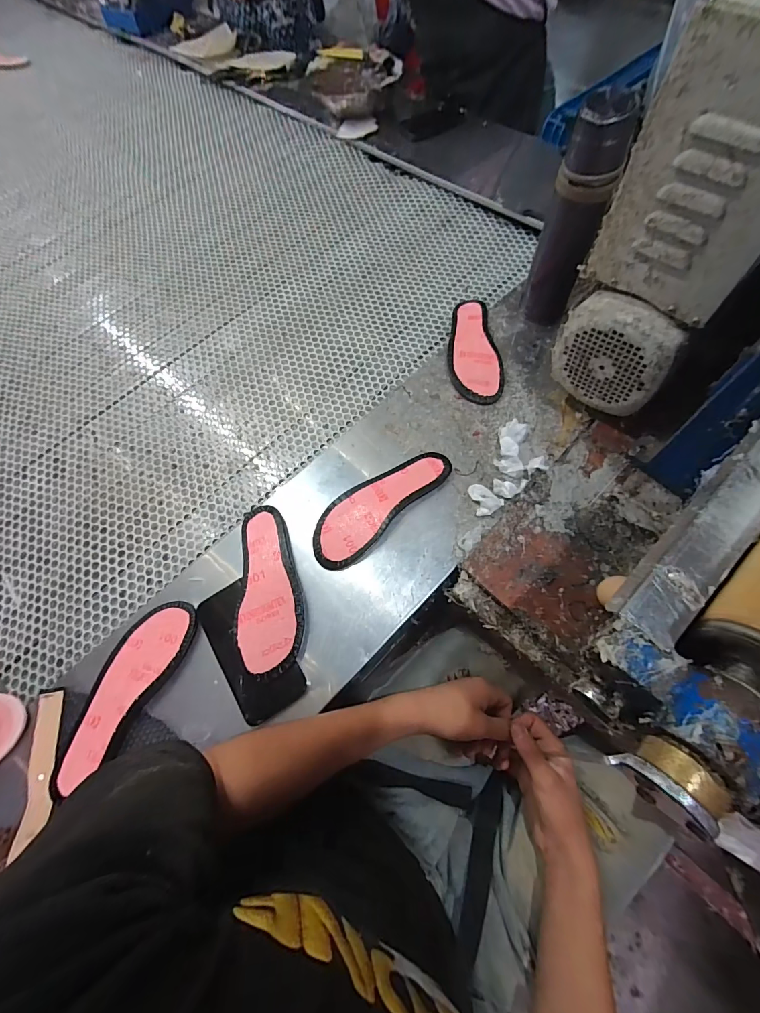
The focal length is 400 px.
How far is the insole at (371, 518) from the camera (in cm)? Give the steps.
Edge pixels: (319, 564), (439, 453)
Actual size ≈ 21.9 cm
Size in the image = √((439 − 319)² + (564 − 453)²) = 163 px
Depth = focal length × actual size / size in the image = 400 × 21.9 / 163 = 53.7 cm
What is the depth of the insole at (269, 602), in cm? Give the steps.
Edge pixels: (269, 507), (269, 674)
Actual size ≈ 20.8 cm
Size in the image = 674 − 507 = 167 px
Depth = focal length × actual size / size in the image = 400 × 20.8 / 167 = 49.8 cm
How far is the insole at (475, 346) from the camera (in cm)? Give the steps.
Edge pixels: (459, 304), (486, 405)
Actual size ≈ 16.7 cm
Size in the image = √((486 − 459)² + (405 − 304)²) = 105 px
Depth = focal length × actual size / size in the image = 400 × 16.7 / 105 = 63.6 cm
